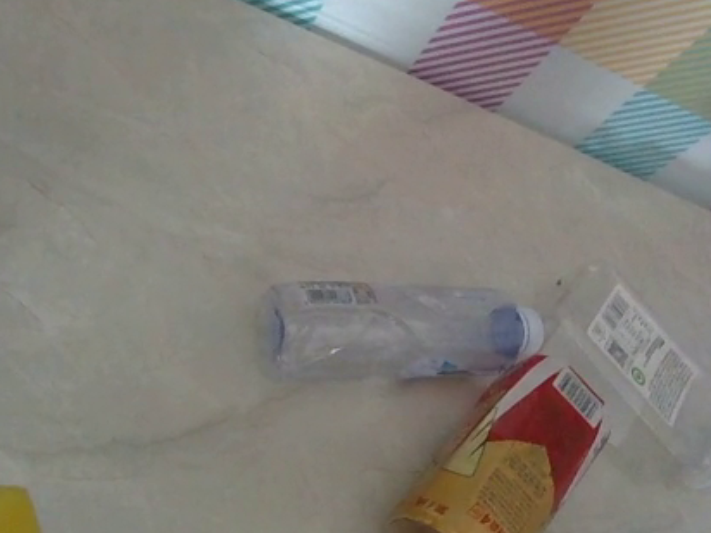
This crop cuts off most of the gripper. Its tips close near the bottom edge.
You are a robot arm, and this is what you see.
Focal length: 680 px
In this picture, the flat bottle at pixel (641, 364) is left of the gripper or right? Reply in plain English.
To center on the flat bottle at pixel (641, 364), the arm must translate right.
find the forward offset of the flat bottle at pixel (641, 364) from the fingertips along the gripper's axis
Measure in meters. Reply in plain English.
Counting only the direction the gripper points, the flat bottle at pixel (641, 364) is ahead of the jaw tips by 0.309 m.
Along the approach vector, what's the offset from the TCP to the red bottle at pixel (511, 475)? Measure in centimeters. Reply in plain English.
Along where the gripper points, the separation between its tips and the red bottle at pixel (511, 475) is 20.0 cm.
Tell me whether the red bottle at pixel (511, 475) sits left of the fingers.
No.
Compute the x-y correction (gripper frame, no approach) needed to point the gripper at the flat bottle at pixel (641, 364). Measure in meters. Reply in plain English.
The in-plane displacement from the gripper axis to the flat bottle at pixel (641, 364) amounts to 0.180 m to the right and 0.185 m down.
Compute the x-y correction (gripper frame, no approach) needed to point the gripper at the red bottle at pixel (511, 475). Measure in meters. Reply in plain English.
The in-plane displacement from the gripper axis to the red bottle at pixel (511, 475) amounts to 0.073 m to the right and 0.180 m down.
